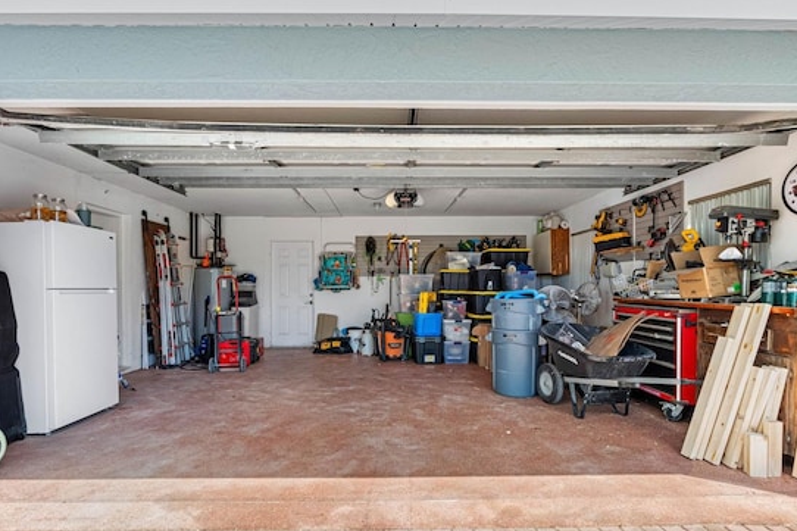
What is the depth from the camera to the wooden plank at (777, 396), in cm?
274.6
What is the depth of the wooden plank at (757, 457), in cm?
266.0
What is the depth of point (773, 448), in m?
2.660
